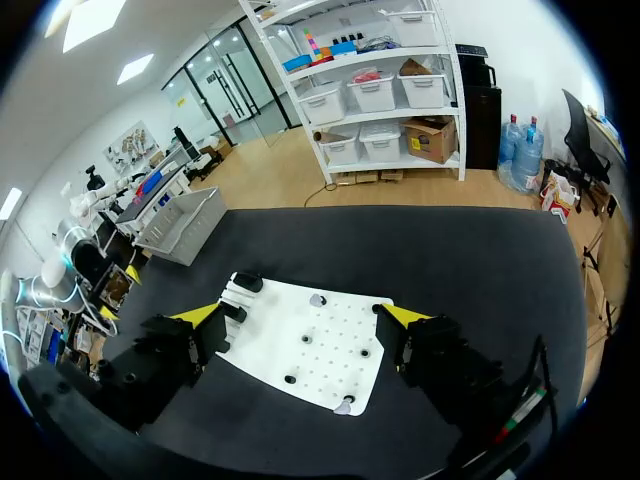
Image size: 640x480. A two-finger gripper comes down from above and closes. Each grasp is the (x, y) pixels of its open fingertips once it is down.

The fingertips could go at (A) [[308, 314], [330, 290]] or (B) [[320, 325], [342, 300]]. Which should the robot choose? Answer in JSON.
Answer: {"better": "A", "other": "misses"}

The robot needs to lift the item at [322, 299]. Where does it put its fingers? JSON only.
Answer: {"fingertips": [[311, 313], [327, 292]]}

